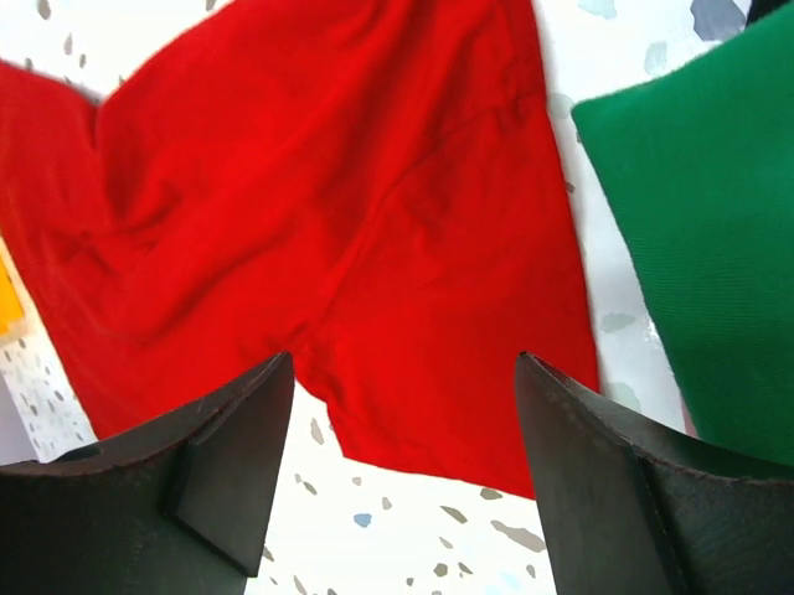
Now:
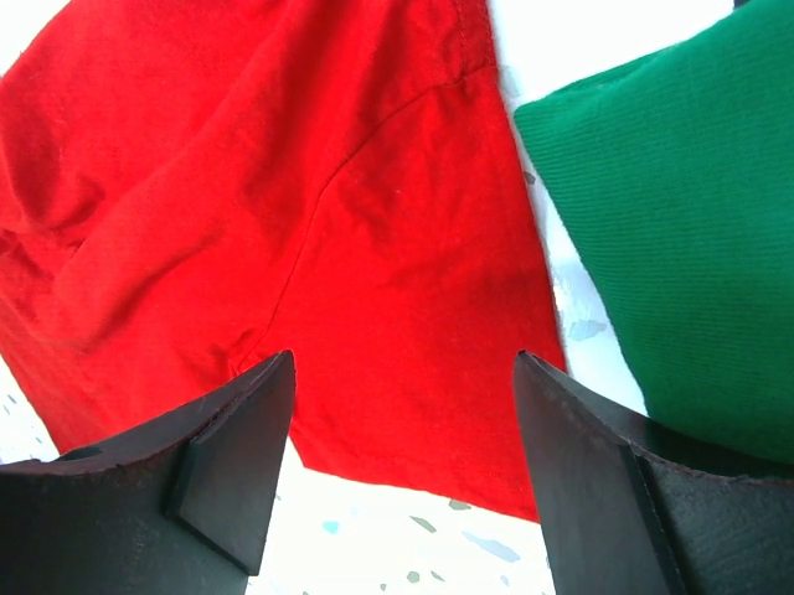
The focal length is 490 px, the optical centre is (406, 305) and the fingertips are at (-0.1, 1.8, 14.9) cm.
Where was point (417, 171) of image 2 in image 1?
[471, 181]
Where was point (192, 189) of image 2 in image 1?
[267, 194]
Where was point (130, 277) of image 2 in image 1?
[197, 274]
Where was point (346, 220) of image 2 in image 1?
[404, 224]
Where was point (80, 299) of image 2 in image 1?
[146, 295]
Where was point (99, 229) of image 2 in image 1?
[173, 231]
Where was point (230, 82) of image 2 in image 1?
[314, 102]
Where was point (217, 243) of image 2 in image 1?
[283, 243]
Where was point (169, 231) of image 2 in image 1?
[239, 232]
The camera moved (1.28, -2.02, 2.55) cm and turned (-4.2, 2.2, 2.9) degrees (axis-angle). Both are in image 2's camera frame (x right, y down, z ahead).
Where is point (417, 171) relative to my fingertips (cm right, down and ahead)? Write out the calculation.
Match in image 1: (471, 181)
Lens distortion: small
With the camera's turn undone = (471, 181) rotated by (4.2, -2.2, -2.9) degrees = (446, 140)
Parallax in y = 140 - 171 = -31 px
Pixels from centre = 140 - 305 = -165 px
Depth = (focal length * move down - pixels from centre * move ahead) / parallax = (490 * (-2.02) - (-165) * 2.55) / (-31) = (-989.8 - (-420.75)) / (-31) = -569.05 / (-31) = 18.4 cm
Right of the camera = (x - centre x) * depth / focal length = (417 - 406) * 18.4 / 490 = 0.4 cm
Down from the camera = (y - centre y) * depth / focal length = (171 - 305) * 18.4 / 490 = -5.0 cm
Offset = (right, down, depth) - fingertips = (0.4, -5.0, 18.4) - (-0.1, 1.8, 14.9) = (0.5, -6.8, 3.5) cm
Would closing now pinch that exact spot? no
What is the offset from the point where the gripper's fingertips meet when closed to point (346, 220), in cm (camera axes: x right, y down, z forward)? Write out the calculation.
Match in image 1: (404, 224)
Lens distortion: small
With the camera's turn undone = (404, 224) rotated by (4.2, -2.2, -2.9) degrees = (380, 187)
Parallax in x = 380 - 346 = 34 px
Pixels from centre = 380 - 406 = -26 px
Depth = (focal length * move right - pixels from centre * move ahead) / parallax = (490 * 1.28 - (-26) * 2.55) / 34 = (627.2 - (-66.3)) / 34 = 693.5 / 34 = 20.4 cm
Right of the camera = (x - centre x) * depth / focal length = (346 - 406) * 20.4 / 490 = -2.5 cm
Down from the camera = (y - centre y) * depth / focal length = (220 - 305) * 20.4 / 490 = -3.5 cm
Offset = (right, down, depth) - fingertips = (-2.5, -3.5, 20.4) - (-0.1, 1.8, 14.9) = (-2.4, -5.3, 5.5) cm
Would closing now pinch that exact spot? no
